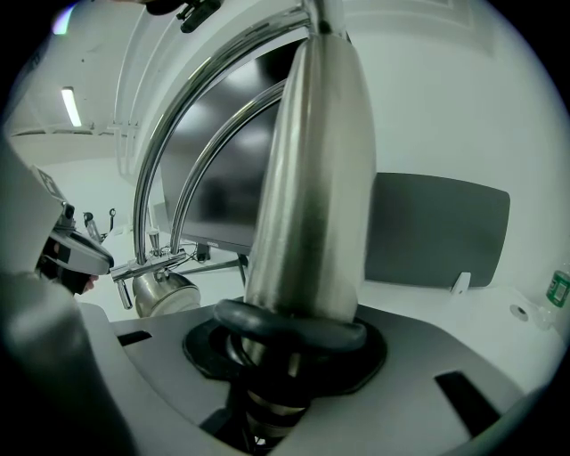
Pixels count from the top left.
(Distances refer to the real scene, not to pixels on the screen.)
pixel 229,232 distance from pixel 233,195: 7.7 cm
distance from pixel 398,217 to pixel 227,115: 36.9 cm
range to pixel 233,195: 22.4 cm
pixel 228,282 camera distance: 29.9 cm
